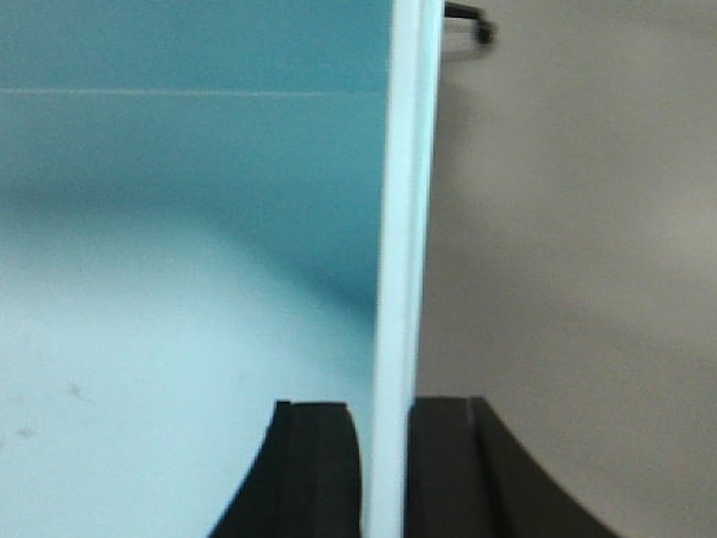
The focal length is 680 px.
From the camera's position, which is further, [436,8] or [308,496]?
[436,8]

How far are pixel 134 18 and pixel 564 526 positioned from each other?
8.86 inches

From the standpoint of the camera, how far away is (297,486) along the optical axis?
0.303 ft

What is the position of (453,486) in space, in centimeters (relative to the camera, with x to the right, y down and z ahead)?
(1.3, 3.0, 9.5)

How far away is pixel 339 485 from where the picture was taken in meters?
0.093

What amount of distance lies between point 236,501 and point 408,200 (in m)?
0.060

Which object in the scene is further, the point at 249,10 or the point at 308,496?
the point at 249,10

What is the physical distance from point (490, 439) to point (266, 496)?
34 mm

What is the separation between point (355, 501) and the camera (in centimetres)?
9.1

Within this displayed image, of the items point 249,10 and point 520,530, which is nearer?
point 520,530

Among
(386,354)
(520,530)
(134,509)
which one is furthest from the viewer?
(134,509)

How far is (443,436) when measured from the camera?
0.103 meters

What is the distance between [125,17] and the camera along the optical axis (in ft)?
0.792

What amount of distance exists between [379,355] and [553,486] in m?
0.041

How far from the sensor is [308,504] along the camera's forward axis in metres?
0.089

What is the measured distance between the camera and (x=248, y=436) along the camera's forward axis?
199 millimetres

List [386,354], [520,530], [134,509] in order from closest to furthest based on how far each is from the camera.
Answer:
[520,530], [386,354], [134,509]

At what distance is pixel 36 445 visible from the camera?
0.639 ft

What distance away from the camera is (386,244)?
0.123m

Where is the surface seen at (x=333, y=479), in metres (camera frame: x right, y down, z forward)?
(-0.003, 0.029, 0.094)

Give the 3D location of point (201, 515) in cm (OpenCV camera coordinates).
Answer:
(-4.5, 7.0, 19.7)

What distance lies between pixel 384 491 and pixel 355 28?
0.600ft
